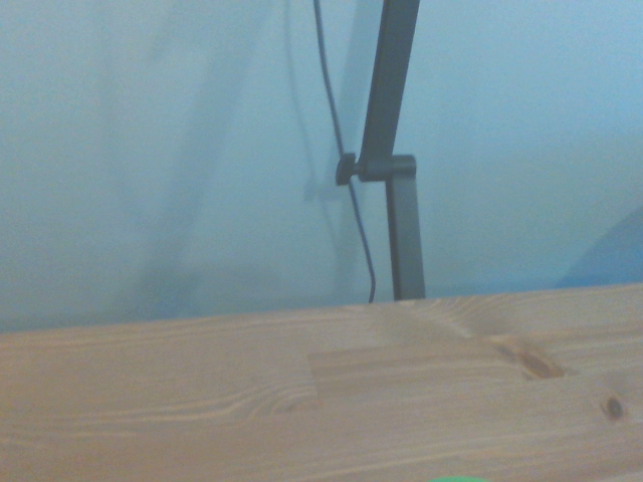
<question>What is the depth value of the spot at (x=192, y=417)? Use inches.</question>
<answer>Around 15.5in.</answer>
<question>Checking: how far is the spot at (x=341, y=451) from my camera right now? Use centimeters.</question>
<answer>Approximately 39.6cm.</answer>
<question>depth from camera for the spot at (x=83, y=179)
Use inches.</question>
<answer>27.5in.</answer>
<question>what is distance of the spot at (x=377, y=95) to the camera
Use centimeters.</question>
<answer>54.6cm or so.</answer>
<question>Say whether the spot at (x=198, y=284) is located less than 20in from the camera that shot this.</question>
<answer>no</answer>
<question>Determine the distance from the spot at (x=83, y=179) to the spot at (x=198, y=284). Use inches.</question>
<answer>My estimate is 8.7in.</answer>
